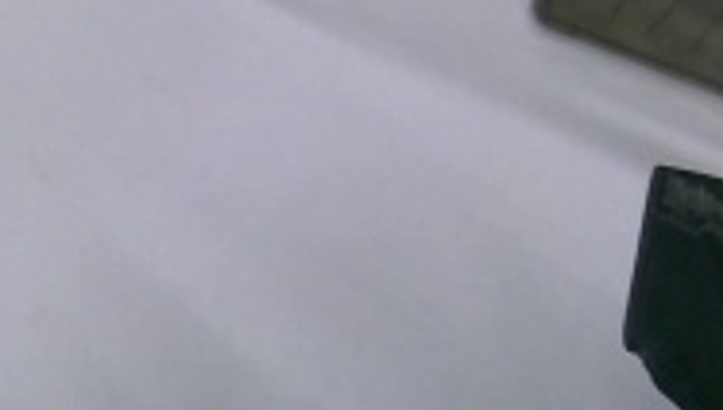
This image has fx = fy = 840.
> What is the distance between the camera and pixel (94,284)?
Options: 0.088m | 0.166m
0.166m
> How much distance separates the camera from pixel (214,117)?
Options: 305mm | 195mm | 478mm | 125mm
195mm
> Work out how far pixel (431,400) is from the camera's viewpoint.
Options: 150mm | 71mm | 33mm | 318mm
150mm
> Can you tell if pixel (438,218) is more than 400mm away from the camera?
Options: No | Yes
No
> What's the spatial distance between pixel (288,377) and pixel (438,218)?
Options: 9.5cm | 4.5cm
4.5cm
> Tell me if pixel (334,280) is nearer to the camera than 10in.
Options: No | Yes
Yes
